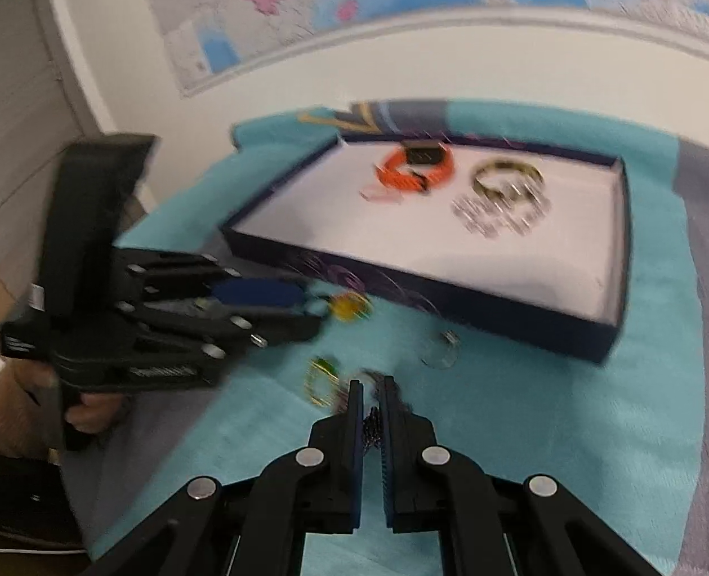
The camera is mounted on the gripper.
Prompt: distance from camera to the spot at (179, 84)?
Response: Roughly 62.6 centimetres.

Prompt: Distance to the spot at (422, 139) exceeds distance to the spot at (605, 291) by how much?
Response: Roughly 15.1 centimetres.

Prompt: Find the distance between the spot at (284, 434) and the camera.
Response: Roughly 16.3 centimetres.

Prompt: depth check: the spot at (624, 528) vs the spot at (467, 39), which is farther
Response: The spot at (467, 39).

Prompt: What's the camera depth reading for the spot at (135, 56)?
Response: Roughly 64.1 centimetres.

